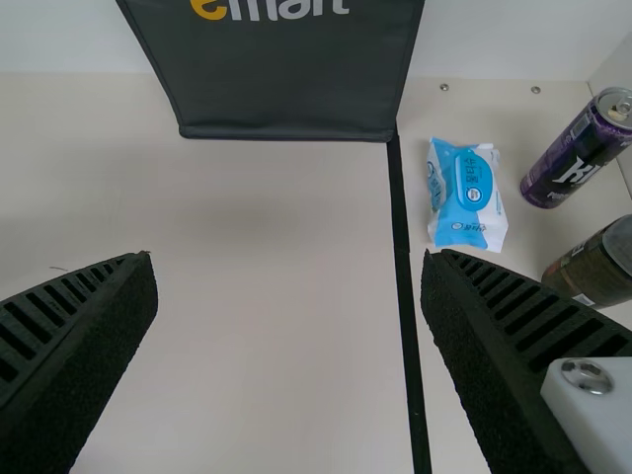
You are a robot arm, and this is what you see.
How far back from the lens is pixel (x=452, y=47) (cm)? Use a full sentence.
Pixel (x=452, y=47) has a depth from the camera of 55.8 cm.

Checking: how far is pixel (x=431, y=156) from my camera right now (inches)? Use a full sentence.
The estimated depth of pixel (x=431, y=156) from the camera is 19.5 in.

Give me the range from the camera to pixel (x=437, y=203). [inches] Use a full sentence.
Pixel (x=437, y=203) is at a depth of 18.6 in.

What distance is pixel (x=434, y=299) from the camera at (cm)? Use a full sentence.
The estimated depth of pixel (x=434, y=299) from the camera is 10.4 cm.

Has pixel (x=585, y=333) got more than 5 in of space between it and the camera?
No

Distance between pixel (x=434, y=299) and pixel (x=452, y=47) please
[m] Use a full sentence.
The distance from pixel (x=434, y=299) to pixel (x=452, y=47) is 0.564 m.

